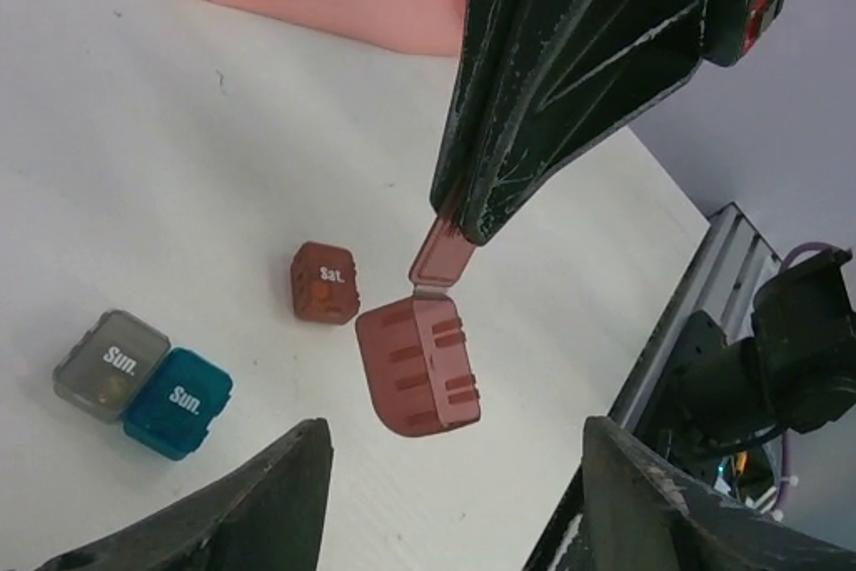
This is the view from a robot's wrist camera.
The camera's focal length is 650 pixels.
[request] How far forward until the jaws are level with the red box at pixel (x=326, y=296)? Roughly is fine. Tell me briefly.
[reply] Looks like 6 in.
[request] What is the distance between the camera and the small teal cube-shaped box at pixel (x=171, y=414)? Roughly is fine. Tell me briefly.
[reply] It's 10 in away.
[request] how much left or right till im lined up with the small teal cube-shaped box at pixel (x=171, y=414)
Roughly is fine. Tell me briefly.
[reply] Just about 4 in left.
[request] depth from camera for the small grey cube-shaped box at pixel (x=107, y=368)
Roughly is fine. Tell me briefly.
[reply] Around 10 in.
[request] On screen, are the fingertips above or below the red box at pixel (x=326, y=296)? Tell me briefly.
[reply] In the image, the fingertips are below the red box at pixel (x=326, y=296).
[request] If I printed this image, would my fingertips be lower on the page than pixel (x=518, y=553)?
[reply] No.
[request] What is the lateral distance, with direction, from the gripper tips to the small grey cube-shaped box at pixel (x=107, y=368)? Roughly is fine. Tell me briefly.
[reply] 5 in left.
